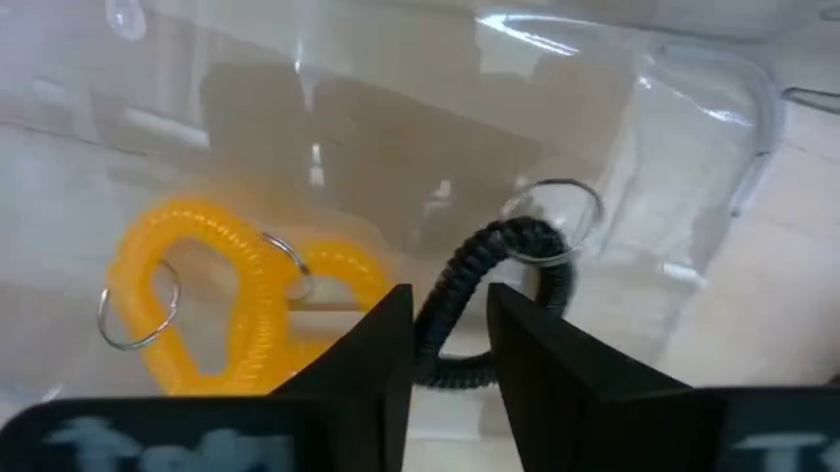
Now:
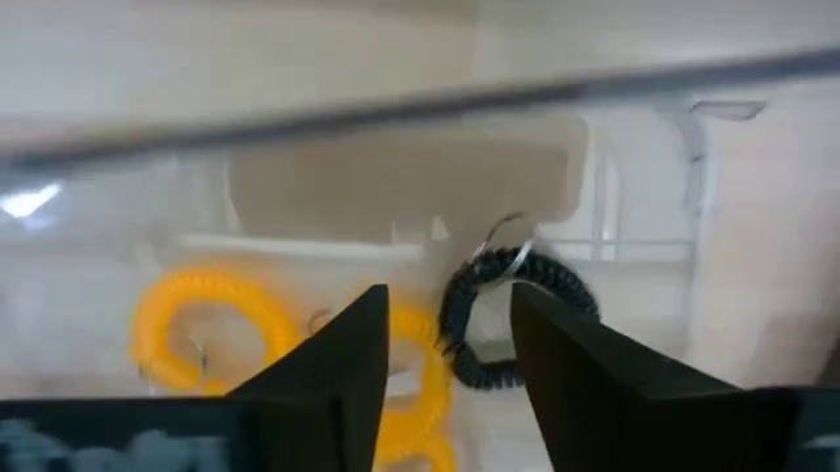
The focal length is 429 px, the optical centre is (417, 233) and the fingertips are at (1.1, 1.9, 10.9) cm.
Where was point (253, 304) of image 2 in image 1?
[238, 245]
